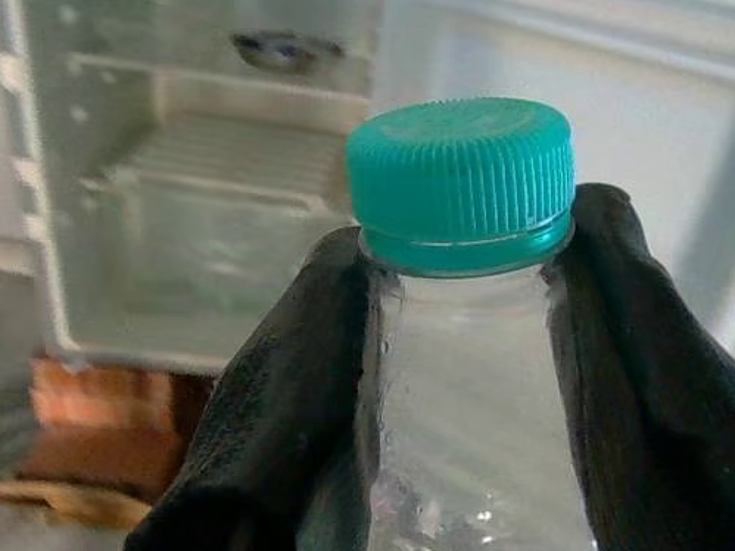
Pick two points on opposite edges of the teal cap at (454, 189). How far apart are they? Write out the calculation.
Actual size ≈ 2.8 cm
Opposite edges: (351, 197), (576, 180)
Size in pixels = √((576 - 351)² + (197 - 180)²) = 226 px
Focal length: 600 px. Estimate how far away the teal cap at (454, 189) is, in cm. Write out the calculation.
Distance from the camera = focal length · actual size / size in pixels = 600 · 2.8 / 226 = 7.4 cm
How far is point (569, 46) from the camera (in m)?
0.478
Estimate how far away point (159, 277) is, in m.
0.904
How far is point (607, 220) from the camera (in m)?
0.082
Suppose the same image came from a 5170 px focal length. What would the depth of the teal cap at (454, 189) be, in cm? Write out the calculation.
Distance from the camera = focal length · actual size / size in pixels = 5170 · 2.8 / 226 = 64.1 cm
